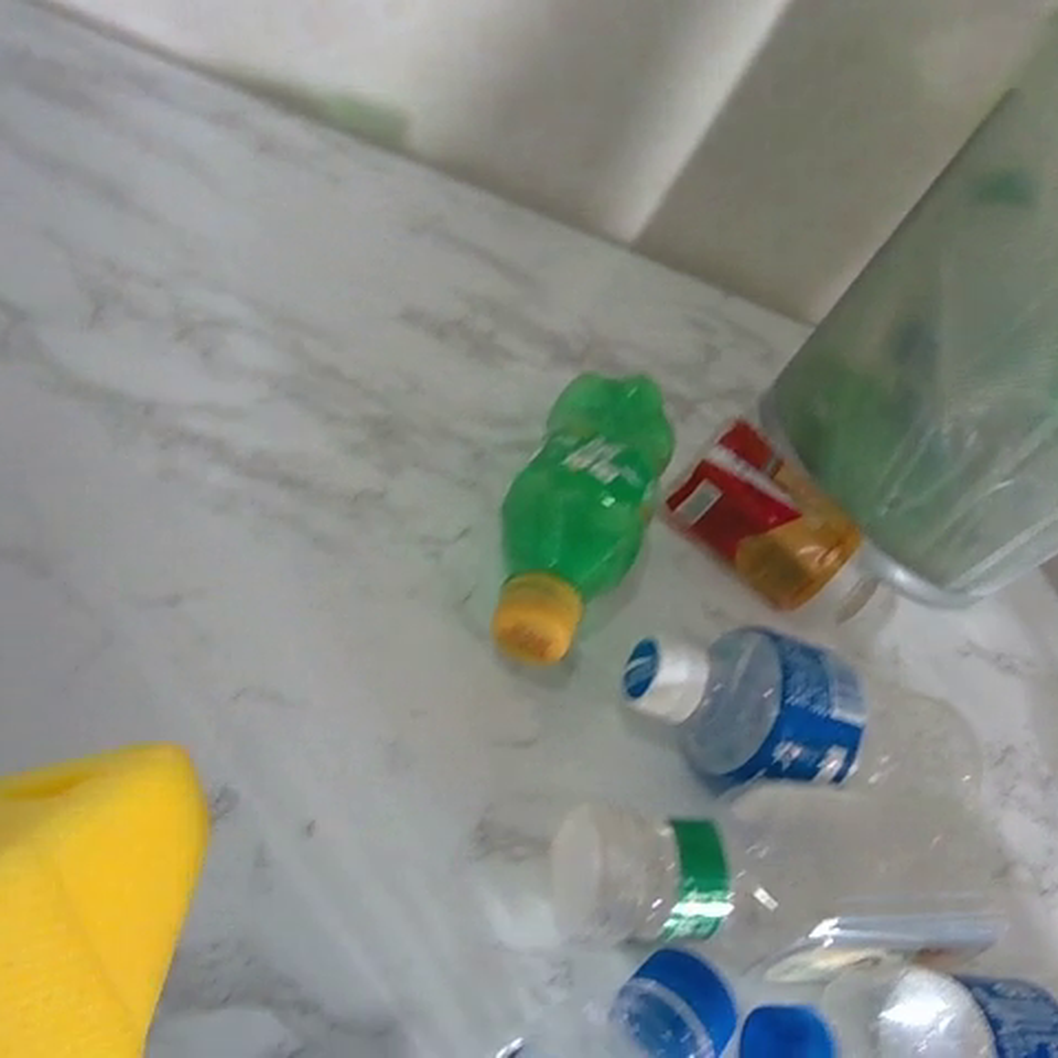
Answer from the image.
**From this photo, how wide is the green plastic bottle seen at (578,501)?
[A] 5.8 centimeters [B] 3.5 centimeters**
A

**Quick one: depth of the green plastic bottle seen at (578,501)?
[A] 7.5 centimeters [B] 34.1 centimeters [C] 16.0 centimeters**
B

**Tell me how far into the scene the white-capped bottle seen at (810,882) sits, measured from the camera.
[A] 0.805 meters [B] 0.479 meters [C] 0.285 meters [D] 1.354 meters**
C

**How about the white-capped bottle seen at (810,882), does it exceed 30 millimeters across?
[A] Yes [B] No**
A

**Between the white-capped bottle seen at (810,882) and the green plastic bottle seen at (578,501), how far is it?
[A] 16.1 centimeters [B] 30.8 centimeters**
A

